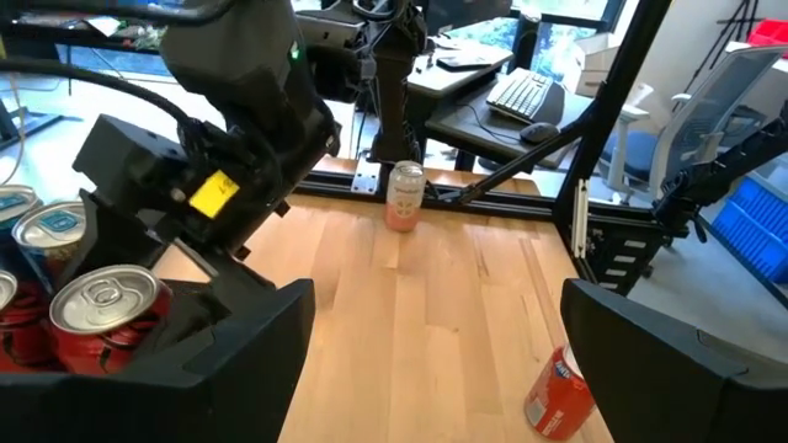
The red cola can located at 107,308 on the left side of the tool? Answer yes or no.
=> yes
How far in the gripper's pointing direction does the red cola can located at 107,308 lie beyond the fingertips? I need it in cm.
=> 10.6 cm
